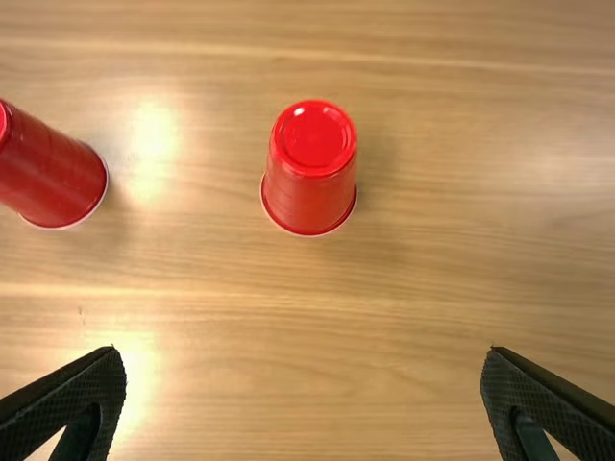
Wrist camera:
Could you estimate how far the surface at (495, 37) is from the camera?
17.0 in
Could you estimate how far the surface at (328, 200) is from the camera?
11.9 in
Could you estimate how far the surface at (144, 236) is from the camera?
14.4 in
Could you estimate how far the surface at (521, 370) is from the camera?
3.1 in
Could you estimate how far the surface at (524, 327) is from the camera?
13.9 in
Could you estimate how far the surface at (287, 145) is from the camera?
10.6 in
